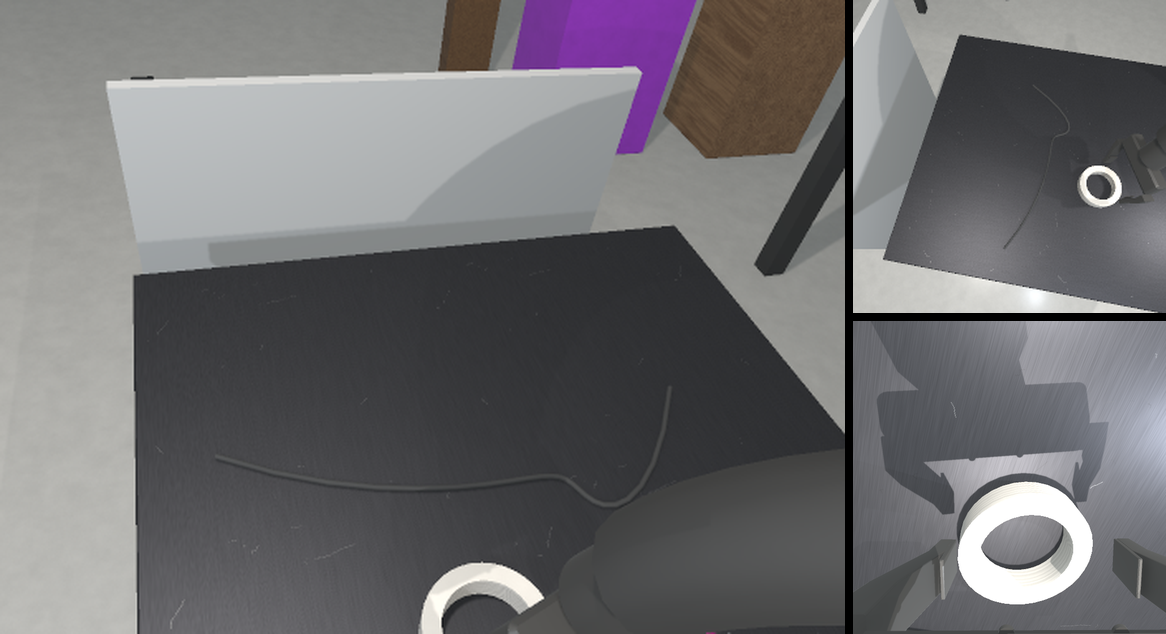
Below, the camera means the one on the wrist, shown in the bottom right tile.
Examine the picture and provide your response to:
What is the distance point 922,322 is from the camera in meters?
0.132

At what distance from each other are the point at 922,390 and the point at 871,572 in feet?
0.530

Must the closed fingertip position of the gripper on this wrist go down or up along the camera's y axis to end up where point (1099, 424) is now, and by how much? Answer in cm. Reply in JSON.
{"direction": "up", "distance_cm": 9.0}

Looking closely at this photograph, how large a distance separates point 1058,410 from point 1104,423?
0.123 ft

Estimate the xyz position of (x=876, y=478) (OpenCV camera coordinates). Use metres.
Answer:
(-0.098, 0.001, 0.165)

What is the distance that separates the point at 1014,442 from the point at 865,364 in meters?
0.106

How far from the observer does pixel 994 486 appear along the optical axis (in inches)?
7.00

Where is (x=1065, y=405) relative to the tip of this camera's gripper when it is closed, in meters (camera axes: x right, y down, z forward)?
(0.024, -0.101, 0.016)

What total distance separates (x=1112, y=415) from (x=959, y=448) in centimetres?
11.6

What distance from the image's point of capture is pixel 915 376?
142 mm

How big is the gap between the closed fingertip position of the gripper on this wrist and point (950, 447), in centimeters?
9.4

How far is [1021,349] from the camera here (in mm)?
143

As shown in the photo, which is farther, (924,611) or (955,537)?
(924,611)

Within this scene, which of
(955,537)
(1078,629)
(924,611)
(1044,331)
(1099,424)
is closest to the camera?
(1044,331)

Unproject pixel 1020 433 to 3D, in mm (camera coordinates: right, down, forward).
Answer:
(8, -32, 164)

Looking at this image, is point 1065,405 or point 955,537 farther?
point 955,537

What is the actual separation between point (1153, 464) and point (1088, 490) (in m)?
0.058

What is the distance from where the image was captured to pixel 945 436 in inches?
6.25

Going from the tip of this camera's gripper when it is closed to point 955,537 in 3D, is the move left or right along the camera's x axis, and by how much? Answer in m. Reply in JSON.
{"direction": "left", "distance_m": 0.063}

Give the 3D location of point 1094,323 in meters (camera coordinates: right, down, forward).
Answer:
(0.054, -0.097, 0.142)

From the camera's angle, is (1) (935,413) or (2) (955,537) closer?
(1) (935,413)

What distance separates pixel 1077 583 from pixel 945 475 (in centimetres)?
17.3

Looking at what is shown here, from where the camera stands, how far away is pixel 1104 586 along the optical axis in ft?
0.776

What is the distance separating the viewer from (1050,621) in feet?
0.816

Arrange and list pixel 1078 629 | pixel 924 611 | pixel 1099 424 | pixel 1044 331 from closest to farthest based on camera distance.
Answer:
pixel 1044 331
pixel 1099 424
pixel 924 611
pixel 1078 629

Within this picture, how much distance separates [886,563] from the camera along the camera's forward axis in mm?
194

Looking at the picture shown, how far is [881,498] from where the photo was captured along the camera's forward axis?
0.171 meters
